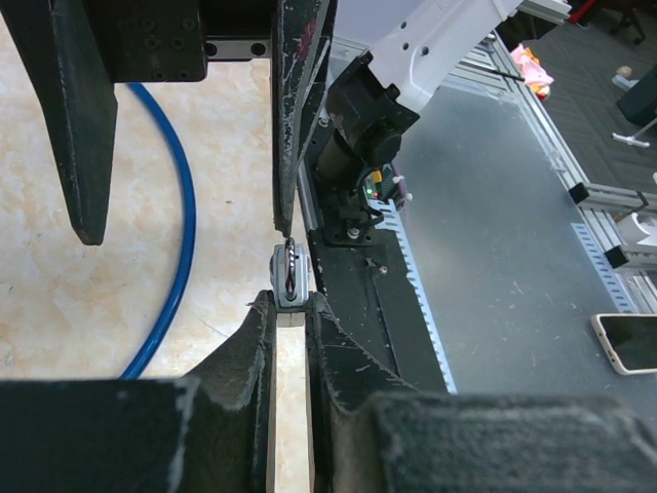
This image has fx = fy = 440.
In the comparison between the surface at (330,214) and the surface at (553,220), the closer to the camera is the surface at (330,214).
Of the surface at (374,278) and the surface at (282,256), the shallower in depth is the surface at (282,256).
The estimated depth of the surface at (90,278) from the camera is 36.1 cm.
